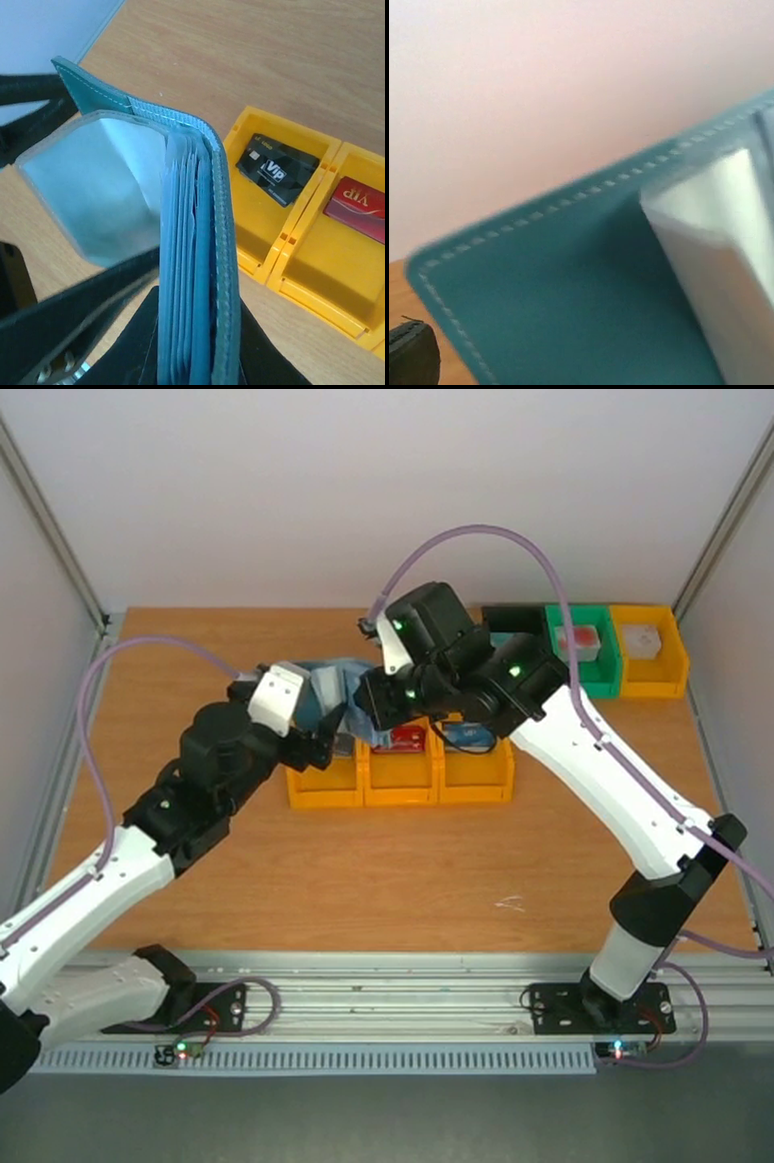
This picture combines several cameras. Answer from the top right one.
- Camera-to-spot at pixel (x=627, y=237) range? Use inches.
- Around 3.5 in
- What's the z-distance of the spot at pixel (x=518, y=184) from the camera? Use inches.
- Around 23.4 in
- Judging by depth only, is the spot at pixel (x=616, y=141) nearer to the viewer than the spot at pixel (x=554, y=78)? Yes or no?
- No
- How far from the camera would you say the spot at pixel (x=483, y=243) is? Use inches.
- Around 3.3 in
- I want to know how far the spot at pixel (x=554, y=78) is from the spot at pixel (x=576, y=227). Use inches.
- Around 18.6 in
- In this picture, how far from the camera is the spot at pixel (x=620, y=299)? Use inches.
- Around 3.6 in
